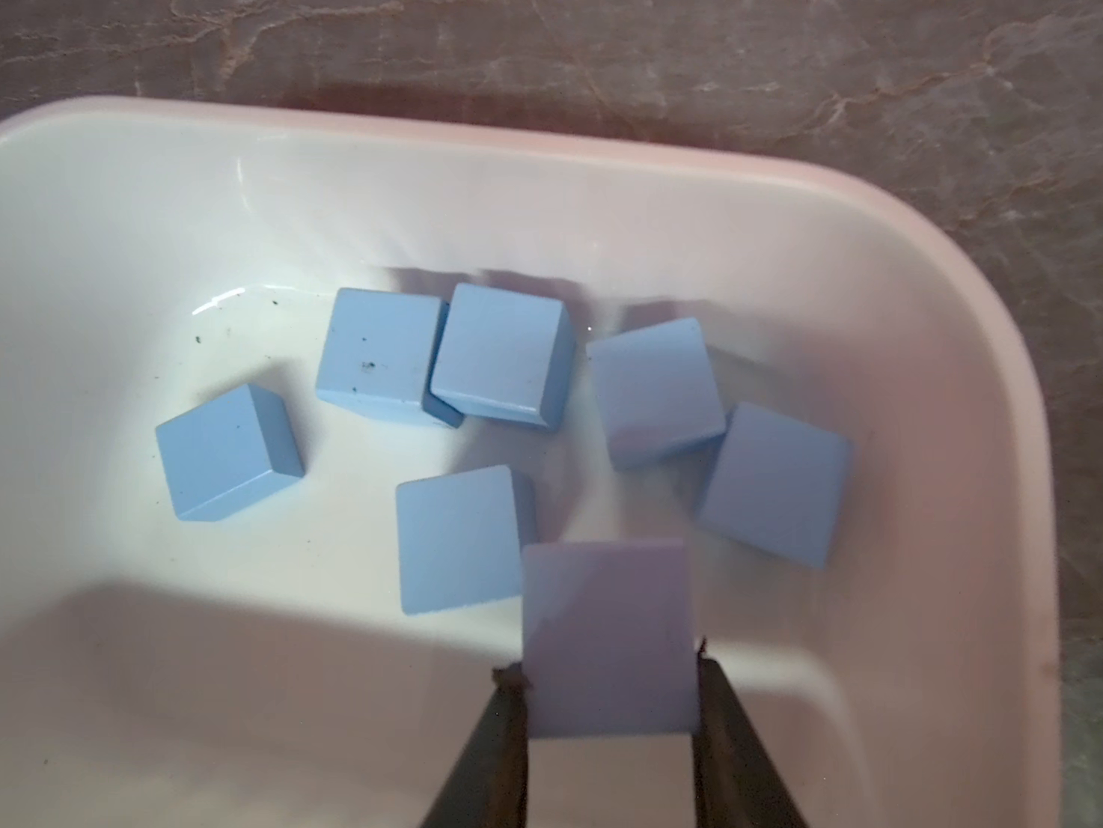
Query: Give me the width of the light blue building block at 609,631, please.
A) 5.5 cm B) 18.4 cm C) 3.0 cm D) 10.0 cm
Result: C) 3.0 cm
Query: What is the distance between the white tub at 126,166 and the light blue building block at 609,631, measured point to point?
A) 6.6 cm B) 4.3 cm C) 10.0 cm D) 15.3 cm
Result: D) 15.3 cm
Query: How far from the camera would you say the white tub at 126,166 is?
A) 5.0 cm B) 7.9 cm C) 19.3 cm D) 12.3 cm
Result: D) 12.3 cm
